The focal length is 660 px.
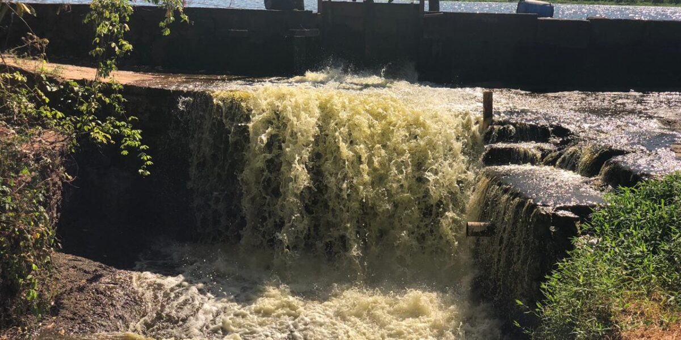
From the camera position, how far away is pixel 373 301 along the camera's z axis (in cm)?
853

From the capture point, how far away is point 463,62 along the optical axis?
16.3 metres

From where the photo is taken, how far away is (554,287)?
6492mm

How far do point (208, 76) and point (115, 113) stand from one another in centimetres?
378

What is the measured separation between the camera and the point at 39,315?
24.3 ft

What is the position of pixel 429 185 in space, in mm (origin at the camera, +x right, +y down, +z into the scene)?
(1287, 226, 9594)

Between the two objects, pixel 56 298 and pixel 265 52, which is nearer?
pixel 56 298

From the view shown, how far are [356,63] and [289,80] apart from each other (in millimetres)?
2385

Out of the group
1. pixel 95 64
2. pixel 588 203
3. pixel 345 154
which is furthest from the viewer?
pixel 95 64

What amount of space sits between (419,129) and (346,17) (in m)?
7.49

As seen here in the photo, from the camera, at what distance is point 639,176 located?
307 inches

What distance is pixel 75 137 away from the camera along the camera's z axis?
405 inches

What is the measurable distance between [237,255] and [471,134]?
4099mm

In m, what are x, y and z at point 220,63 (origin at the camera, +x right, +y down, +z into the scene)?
(-2.98, -2.64, 16.44)

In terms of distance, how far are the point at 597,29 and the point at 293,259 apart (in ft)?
33.7

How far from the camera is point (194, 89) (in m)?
11.6

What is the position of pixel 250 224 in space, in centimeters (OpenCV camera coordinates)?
(-140, 85, 1034)

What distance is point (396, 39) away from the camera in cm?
1655

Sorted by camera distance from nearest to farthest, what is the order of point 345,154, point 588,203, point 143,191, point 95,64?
point 588,203
point 345,154
point 143,191
point 95,64

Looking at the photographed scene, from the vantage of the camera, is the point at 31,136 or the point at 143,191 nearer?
the point at 31,136

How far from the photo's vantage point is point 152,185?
1153 centimetres

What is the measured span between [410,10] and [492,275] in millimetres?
9786

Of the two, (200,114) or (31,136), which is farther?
(200,114)
